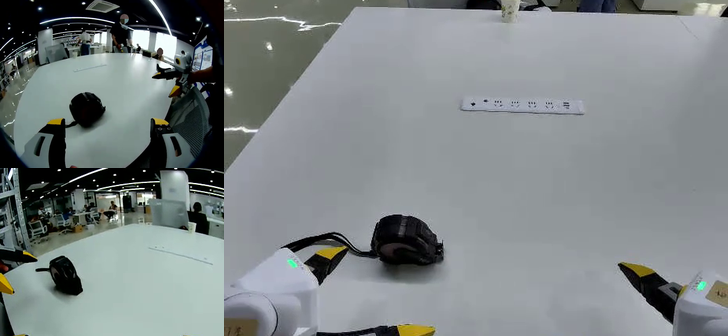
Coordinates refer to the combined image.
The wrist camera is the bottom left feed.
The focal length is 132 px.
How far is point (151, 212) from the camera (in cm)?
110.0
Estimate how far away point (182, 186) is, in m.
3.53
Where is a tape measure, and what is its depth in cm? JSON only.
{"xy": [65, 275], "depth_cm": 30.3}
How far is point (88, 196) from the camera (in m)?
4.86
